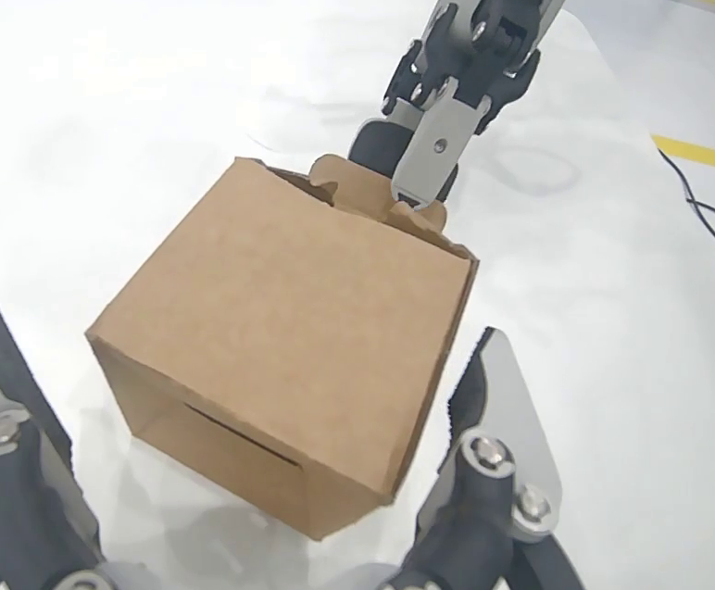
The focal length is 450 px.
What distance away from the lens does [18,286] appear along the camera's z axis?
174 millimetres

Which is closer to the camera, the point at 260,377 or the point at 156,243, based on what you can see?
the point at 260,377

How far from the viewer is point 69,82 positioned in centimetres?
26.1

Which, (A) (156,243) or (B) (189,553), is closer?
(B) (189,553)

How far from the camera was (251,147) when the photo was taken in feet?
0.875

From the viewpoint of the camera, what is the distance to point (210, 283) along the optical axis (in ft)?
0.317

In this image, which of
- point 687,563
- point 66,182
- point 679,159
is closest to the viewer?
point 687,563

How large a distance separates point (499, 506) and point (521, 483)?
0.039 feet

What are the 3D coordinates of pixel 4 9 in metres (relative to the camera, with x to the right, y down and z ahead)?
(-0.270, -0.227, 0.291)

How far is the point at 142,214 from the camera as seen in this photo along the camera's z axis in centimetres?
21.6

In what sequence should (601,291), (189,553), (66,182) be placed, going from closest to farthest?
(189,553) → (66,182) → (601,291)

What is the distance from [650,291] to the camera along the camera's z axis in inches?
11.24

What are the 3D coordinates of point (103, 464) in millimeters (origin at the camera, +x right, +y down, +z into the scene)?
(-92, 63, 145)

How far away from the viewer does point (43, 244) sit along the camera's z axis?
190 millimetres

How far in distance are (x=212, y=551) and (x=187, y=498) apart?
0.020 metres

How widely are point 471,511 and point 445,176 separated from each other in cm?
16.6

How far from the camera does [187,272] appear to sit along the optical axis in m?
0.097

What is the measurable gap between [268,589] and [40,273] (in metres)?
0.166

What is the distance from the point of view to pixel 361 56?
36.1cm

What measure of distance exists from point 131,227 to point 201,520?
0.145 metres

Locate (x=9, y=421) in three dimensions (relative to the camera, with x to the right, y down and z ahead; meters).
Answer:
(-0.062, 0.023, 0.067)

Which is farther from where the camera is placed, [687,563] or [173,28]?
[173,28]

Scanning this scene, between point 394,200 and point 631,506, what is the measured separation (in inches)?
6.45
